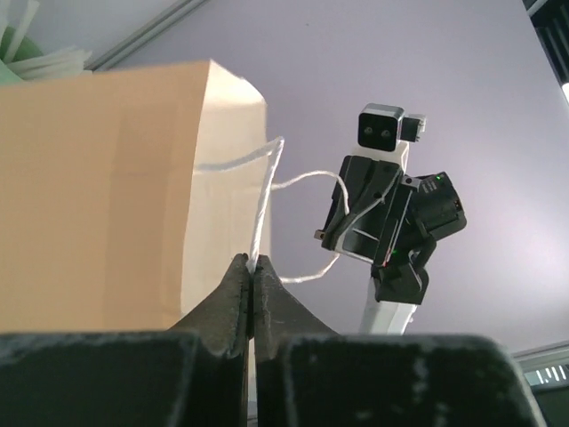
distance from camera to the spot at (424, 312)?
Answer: ~34.1 in.
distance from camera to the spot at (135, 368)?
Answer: ~1.2 in.
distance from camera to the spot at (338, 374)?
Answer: ~1.2 in.
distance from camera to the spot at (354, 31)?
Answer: ~32.5 in.
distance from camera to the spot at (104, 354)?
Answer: ~1.2 in.
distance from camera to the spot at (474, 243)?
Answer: ~32.4 in.
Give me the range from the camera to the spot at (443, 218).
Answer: ~17.5 in.
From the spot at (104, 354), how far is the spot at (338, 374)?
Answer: ~0.8 in.
